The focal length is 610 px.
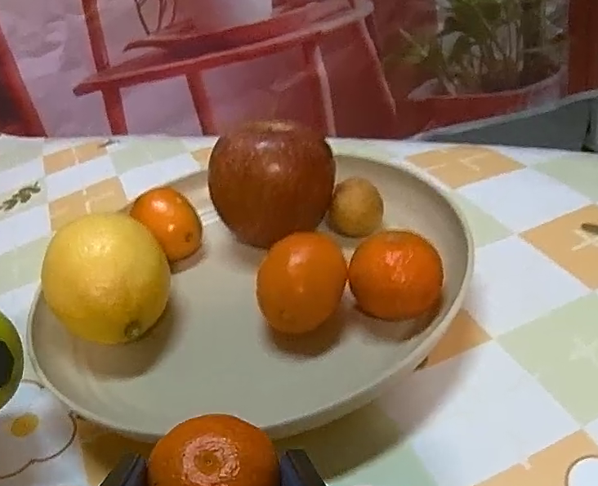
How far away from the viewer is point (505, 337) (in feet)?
0.753

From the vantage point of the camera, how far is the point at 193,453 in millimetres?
130

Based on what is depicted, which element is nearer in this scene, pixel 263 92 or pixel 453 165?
pixel 453 165

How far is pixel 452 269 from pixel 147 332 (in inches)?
5.30

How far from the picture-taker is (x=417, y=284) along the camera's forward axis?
8.94 inches

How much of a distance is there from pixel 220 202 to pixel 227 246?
0.030m

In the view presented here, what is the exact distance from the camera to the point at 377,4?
898 millimetres

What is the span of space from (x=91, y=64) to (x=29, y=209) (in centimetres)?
45.9

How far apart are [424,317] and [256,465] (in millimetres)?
123

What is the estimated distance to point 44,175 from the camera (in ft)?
1.524

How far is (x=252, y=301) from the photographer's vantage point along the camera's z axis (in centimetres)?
27.1

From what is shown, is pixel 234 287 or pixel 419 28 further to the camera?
pixel 419 28

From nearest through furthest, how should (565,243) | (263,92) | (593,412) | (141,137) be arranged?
(593,412) < (565,243) < (141,137) < (263,92)

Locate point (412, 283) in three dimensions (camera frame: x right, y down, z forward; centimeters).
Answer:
(4.3, 1.5, 22.7)

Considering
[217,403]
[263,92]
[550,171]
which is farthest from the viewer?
[263,92]

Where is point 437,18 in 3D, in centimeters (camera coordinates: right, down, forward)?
(23.3, -37.0, 93.9)

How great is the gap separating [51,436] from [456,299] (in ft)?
0.551

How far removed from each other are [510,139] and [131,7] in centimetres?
71.5

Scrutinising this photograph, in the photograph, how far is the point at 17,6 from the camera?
721 millimetres

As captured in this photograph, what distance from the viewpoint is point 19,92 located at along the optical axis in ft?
2.549

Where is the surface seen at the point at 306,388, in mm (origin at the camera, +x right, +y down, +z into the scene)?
(3, 53, 221)

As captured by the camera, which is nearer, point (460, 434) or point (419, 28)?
point (460, 434)

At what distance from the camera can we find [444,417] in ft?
0.667
